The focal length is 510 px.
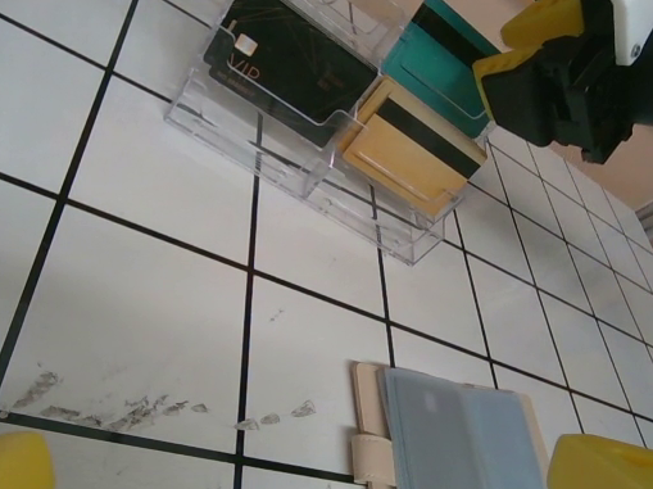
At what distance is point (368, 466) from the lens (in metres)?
0.241

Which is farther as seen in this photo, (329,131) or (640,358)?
(640,358)

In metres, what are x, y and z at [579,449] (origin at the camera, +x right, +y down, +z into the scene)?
(0.043, 0.035, 0.087)

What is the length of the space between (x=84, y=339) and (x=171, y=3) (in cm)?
26.4

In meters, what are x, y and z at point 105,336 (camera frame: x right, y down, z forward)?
(-0.092, 0.038, 0.203)

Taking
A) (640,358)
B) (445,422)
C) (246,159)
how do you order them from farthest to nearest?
(640,358), (246,159), (445,422)

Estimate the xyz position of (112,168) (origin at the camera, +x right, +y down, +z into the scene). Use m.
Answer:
(-0.108, -0.038, 0.251)

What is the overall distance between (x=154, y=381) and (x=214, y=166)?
139 millimetres

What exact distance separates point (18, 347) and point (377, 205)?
10.36 inches

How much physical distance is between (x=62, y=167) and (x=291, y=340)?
141 mm

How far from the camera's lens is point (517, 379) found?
37.9cm

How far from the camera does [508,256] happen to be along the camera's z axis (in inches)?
18.86

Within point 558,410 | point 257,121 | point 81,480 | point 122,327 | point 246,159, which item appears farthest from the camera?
point 558,410

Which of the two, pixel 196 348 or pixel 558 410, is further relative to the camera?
pixel 558 410

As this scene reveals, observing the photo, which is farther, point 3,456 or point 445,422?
point 445,422

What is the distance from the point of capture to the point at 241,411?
224mm

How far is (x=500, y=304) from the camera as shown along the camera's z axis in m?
0.422

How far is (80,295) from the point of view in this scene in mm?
205

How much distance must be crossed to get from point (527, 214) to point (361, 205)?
269mm

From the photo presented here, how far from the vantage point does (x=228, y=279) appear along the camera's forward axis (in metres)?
0.260

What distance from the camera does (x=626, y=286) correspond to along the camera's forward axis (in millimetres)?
638

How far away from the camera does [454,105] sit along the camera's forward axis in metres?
0.362

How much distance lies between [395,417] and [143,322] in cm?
13.9
